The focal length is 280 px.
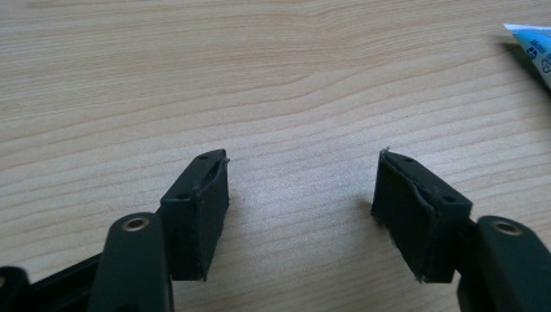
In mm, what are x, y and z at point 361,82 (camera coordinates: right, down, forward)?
(43, -37, 141)

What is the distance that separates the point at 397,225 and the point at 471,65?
117 millimetres

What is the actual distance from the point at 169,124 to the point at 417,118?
0.374 feet

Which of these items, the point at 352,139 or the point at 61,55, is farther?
the point at 61,55

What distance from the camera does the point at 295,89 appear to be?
0.139 meters

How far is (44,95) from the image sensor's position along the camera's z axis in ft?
0.447

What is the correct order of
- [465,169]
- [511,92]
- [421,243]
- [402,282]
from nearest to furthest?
[421,243], [402,282], [465,169], [511,92]

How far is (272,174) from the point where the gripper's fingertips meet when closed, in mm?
11

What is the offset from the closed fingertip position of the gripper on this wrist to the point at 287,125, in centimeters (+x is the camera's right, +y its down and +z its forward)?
(-0.4, -2.1, 1.4)

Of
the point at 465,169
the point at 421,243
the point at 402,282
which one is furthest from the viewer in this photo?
the point at 465,169

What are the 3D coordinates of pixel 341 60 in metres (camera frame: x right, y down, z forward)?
(0.035, -0.051, 0.149)

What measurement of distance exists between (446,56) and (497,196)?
81 millimetres

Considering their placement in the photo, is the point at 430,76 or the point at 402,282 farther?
the point at 430,76

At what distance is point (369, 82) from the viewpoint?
141 millimetres

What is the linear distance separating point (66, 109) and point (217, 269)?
0.345 ft

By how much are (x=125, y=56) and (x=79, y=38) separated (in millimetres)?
33

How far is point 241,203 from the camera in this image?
0.110m

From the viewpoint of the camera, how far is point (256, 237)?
10.3cm

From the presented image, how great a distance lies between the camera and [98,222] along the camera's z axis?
0.106 metres

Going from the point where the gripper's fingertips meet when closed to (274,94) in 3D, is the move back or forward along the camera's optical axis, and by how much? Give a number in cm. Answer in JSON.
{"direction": "forward", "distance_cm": 2.3}

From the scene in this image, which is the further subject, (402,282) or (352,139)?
(352,139)

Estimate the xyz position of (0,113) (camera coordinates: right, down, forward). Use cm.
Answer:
(-12.8, -2.0, 13.1)

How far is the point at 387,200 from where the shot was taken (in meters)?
0.086

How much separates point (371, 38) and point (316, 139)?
0.254 feet

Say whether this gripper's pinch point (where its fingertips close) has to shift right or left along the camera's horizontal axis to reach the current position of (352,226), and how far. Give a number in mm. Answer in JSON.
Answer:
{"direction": "right", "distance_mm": 19}

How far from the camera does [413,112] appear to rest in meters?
0.132

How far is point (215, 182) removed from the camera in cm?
8.0
